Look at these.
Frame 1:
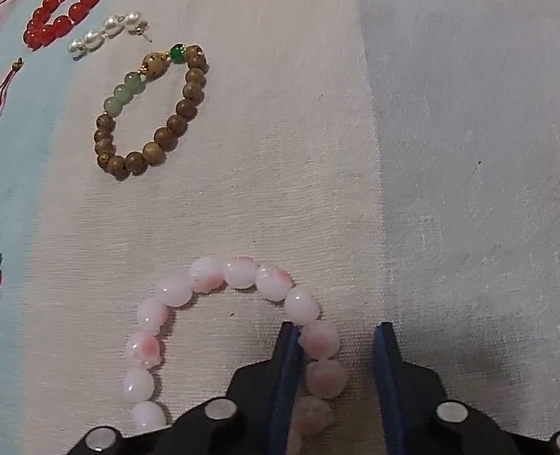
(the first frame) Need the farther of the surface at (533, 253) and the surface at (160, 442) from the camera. The surface at (533, 253).
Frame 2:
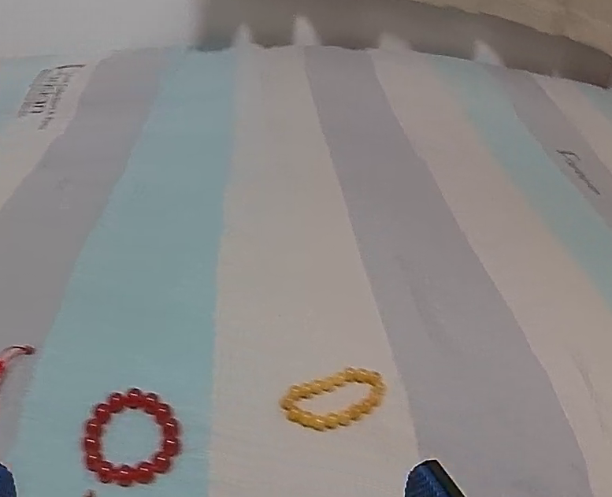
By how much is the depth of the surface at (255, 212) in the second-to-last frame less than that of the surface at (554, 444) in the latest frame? 7.7 inches.
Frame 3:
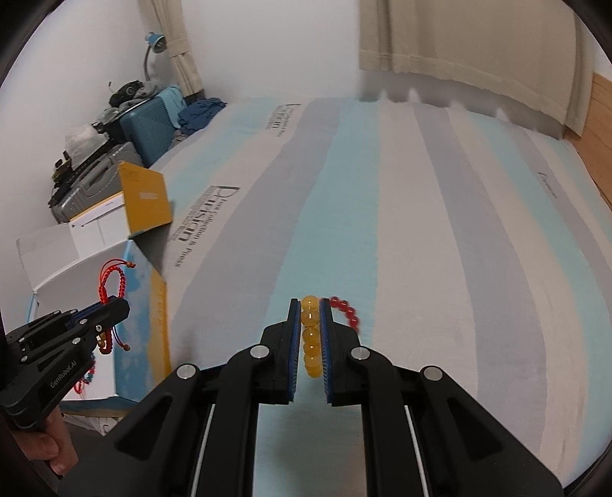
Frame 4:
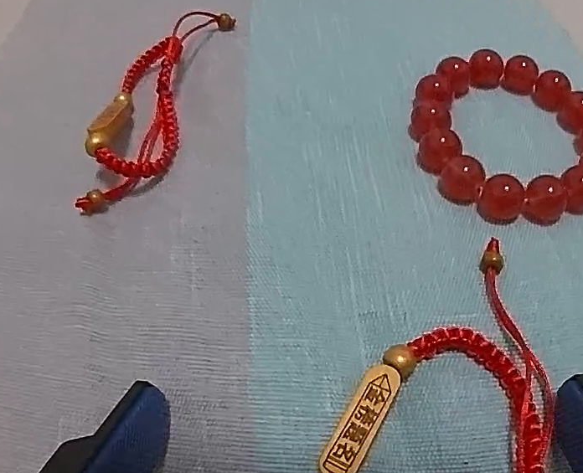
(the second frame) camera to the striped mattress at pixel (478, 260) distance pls About 20.7 inches.
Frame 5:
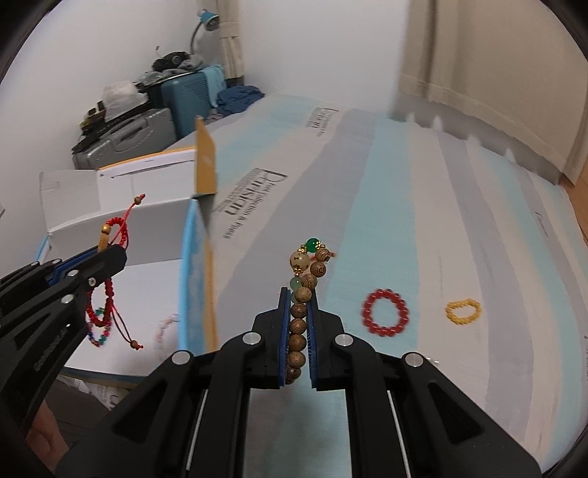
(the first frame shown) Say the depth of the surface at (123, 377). About 4.9 inches.
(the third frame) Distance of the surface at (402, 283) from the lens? About 12.8 inches.
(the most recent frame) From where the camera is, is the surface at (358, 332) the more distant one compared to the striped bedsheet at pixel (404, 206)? No.
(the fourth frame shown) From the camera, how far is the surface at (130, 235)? About 5.9 inches.
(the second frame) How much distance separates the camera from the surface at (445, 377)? About 14.9 inches.
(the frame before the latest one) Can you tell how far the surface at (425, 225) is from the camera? About 5.6 inches.
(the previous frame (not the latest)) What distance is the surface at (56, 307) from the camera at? About 5.4 inches.
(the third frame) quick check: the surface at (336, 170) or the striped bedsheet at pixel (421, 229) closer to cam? The striped bedsheet at pixel (421, 229).
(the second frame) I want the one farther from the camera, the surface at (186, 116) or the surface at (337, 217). The surface at (186, 116).
